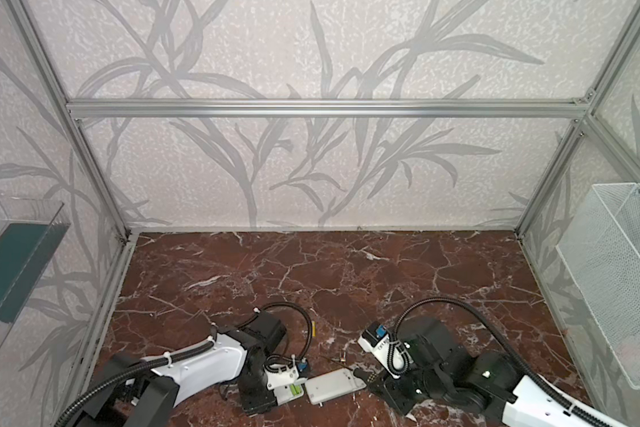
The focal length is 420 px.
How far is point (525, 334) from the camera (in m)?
1.029
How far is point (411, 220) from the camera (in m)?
1.275
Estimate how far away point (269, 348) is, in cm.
77.2
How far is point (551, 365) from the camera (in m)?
0.976
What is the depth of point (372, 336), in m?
0.691
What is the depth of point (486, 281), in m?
1.138
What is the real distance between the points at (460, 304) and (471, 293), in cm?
50.1
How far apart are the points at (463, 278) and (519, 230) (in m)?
0.294
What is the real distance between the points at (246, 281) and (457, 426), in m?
0.618
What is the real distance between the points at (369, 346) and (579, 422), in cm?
31.2
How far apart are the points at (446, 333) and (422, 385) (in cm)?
10.8
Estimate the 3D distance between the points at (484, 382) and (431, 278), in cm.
62.8
